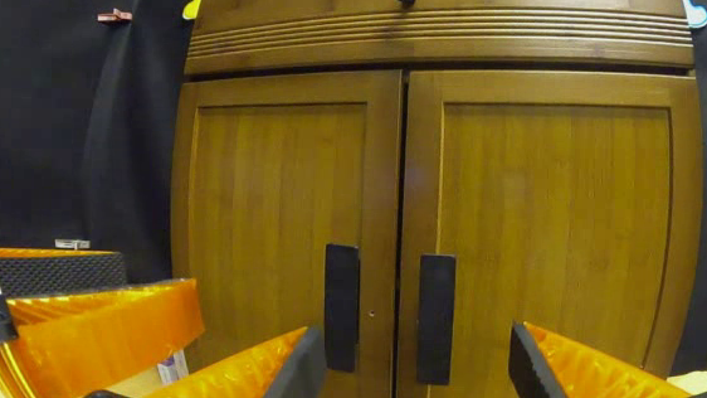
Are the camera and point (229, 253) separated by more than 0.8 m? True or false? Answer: False.
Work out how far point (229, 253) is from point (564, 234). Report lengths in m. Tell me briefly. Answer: The distance from point (229, 253) to point (564, 234) is 0.339 m.
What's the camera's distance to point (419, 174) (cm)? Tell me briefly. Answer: Relative to the camera, point (419, 174) sits at a depth of 35.4 cm.
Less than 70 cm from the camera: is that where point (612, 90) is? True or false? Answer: True.
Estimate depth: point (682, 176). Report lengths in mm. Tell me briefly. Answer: Point (682, 176) lies at roughly 265 mm from the camera.
